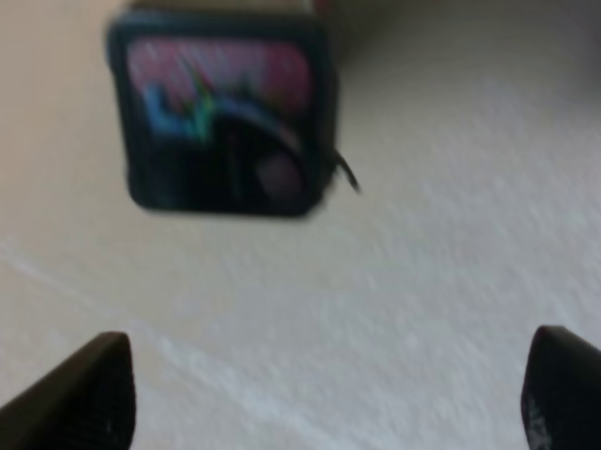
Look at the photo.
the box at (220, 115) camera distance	119 millimetres
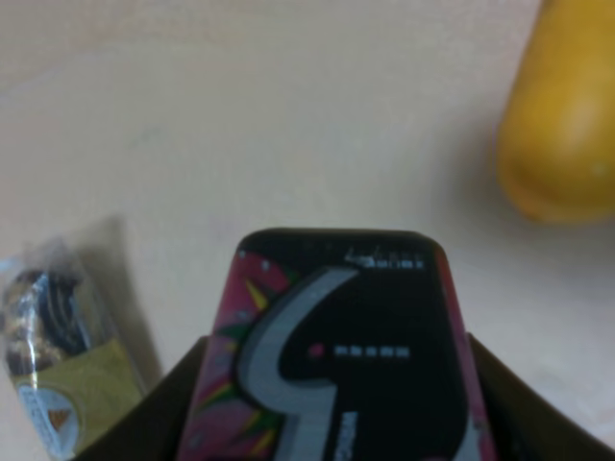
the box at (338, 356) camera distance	88 millimetres
